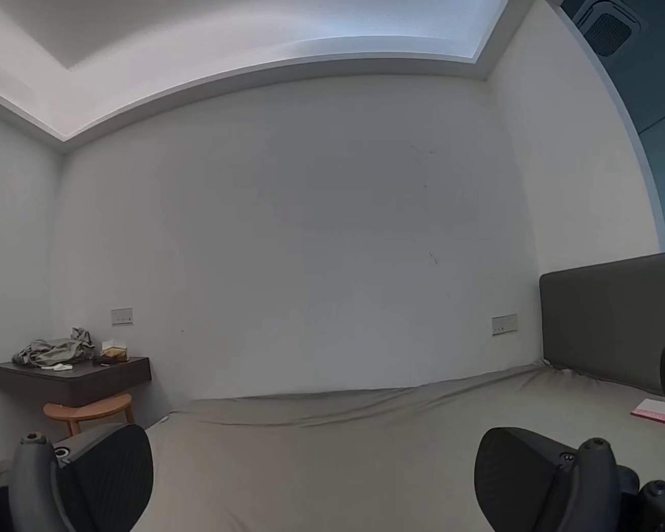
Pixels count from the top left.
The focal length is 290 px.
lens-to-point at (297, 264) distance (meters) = 1.45
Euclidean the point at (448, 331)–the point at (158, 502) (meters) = 1.41
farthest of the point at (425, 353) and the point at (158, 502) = point at (425, 353)
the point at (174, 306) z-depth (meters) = 1.43
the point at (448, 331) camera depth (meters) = 1.40
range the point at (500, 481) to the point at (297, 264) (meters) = 1.41
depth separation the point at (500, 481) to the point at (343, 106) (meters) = 1.51
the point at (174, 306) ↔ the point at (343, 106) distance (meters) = 1.50
